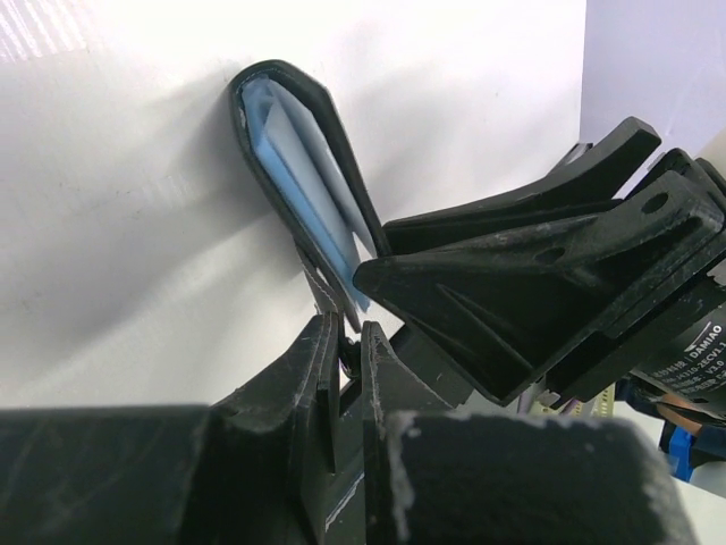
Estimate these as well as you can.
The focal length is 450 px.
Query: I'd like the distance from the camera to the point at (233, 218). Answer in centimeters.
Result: 20.3 centimeters
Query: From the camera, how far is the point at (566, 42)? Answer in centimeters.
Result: 49.2 centimeters
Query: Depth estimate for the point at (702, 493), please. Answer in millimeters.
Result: 2280 millimeters
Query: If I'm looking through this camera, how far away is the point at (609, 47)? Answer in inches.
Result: 21.9 inches
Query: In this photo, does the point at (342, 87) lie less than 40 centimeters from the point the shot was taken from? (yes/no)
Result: yes
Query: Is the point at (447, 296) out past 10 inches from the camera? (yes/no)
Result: no
